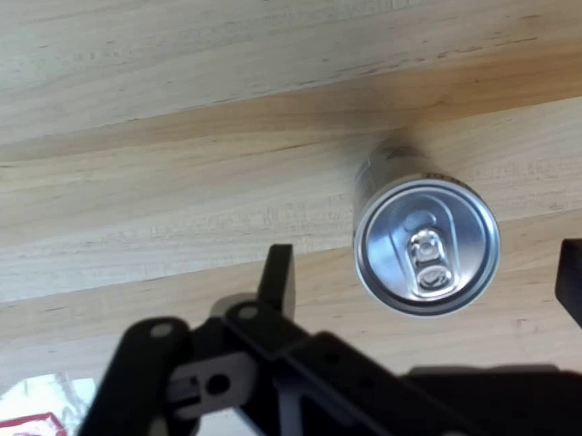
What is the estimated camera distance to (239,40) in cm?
28.4

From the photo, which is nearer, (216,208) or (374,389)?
(374,389)

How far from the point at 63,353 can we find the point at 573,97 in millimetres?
353

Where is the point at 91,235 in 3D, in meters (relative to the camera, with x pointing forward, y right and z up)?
(0.319, -0.123, -0.011)

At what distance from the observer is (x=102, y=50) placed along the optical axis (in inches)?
11.60

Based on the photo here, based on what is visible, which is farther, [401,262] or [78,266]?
[78,266]

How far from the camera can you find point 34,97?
1.001ft

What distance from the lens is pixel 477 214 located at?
16.9cm

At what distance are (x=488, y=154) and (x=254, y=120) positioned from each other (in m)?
0.14

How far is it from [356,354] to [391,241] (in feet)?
0.29

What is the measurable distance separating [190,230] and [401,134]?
0.462 ft

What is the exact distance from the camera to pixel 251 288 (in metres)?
0.32

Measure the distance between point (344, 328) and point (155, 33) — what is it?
210 millimetres

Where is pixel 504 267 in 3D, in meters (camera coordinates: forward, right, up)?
(0.294, 0.131, -0.030)

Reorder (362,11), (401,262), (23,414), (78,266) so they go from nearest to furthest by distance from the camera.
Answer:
(401,262)
(362,11)
(78,266)
(23,414)

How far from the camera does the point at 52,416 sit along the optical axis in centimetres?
34.7

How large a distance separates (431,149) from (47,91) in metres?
0.23

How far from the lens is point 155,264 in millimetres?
318

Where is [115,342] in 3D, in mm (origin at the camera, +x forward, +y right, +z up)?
(332, -113, -81)

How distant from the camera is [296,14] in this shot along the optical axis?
0.910ft

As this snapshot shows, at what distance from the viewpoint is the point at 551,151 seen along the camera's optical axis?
0.28 meters

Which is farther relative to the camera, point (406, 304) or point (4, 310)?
point (4, 310)

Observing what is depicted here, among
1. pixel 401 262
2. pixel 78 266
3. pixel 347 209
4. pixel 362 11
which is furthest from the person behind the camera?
pixel 78 266
